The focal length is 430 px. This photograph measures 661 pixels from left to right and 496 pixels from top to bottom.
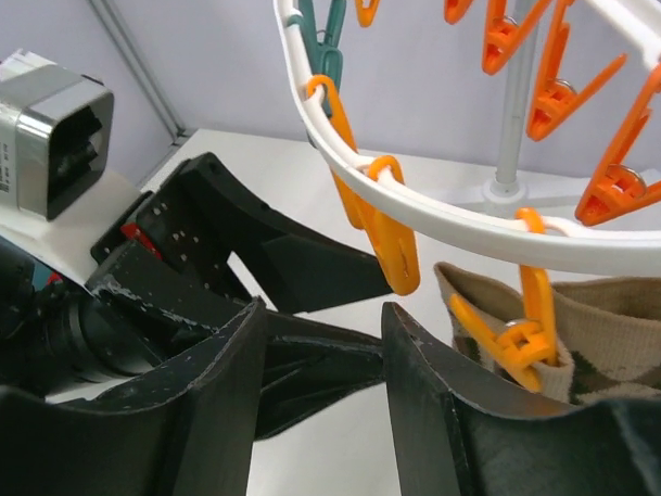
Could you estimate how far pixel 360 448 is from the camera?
1.379 feet

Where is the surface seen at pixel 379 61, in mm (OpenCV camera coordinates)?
(69, -263, 600)

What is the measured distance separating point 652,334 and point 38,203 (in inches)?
8.57

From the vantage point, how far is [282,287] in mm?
230

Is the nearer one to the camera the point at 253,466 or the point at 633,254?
the point at 633,254

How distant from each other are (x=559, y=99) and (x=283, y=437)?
15.65 inches

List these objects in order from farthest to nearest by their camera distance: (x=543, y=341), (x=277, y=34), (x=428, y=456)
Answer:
(x=277, y=34)
(x=543, y=341)
(x=428, y=456)

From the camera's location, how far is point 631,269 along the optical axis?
11.3cm

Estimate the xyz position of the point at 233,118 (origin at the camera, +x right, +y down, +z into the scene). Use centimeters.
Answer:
(-19.2, -25.6, 84.7)

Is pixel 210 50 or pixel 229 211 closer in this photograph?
pixel 229 211

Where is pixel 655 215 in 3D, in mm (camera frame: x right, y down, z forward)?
(398, -40, 512)

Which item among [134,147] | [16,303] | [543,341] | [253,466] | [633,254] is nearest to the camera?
[633,254]

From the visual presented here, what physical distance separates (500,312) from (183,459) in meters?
0.139

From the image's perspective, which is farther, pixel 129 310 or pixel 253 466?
pixel 253 466

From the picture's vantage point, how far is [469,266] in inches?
20.82

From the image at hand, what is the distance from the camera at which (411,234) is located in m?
0.180

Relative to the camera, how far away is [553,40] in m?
0.187

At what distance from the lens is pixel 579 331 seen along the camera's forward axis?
0.161 m

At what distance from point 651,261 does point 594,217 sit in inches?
3.31

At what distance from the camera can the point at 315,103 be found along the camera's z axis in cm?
17.6

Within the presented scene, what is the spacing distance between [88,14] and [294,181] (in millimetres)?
473

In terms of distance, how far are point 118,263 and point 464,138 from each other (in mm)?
584

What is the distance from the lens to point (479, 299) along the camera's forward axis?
176 mm
